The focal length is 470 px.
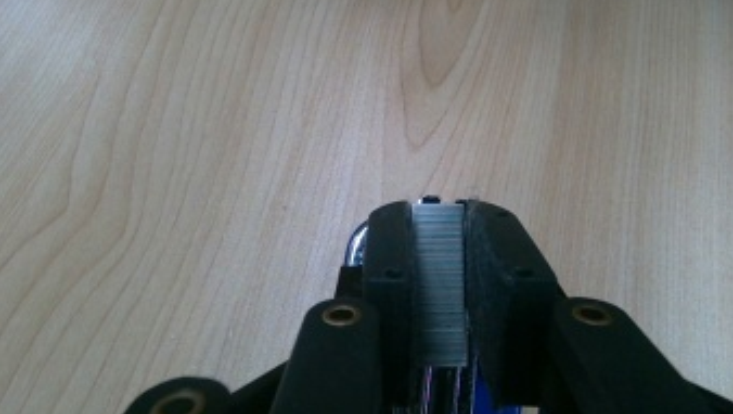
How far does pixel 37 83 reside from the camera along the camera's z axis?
194 millimetres

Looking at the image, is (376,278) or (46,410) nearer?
(376,278)

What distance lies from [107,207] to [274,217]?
60 millimetres

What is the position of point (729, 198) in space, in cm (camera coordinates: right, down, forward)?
(12.7, -0.3, 15.8)

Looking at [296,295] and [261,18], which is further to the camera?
[261,18]

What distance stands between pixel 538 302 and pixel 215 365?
11.1cm

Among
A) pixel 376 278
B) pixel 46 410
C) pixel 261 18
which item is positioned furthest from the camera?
pixel 261 18

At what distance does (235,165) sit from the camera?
0.174 metres

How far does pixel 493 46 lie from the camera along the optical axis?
187 mm

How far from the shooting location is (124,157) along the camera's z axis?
0.179 metres

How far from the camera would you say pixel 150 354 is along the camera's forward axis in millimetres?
151

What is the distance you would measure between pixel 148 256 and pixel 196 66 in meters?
0.079

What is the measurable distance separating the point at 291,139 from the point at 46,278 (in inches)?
3.74

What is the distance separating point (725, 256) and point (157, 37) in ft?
0.752

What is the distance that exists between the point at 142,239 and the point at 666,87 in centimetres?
20.2

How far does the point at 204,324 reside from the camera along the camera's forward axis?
15.3 centimetres

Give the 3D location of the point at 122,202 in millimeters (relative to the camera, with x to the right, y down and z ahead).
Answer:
(-87, -1, 171)

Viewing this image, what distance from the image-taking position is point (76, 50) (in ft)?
0.654

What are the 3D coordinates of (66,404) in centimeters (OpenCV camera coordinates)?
(-9.2, 6.1, 14.7)

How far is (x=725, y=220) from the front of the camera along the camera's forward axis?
6.10 inches

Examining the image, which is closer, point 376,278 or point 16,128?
point 376,278

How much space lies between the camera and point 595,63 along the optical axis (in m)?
0.182

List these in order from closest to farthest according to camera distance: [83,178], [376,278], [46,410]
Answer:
[376,278] → [46,410] → [83,178]
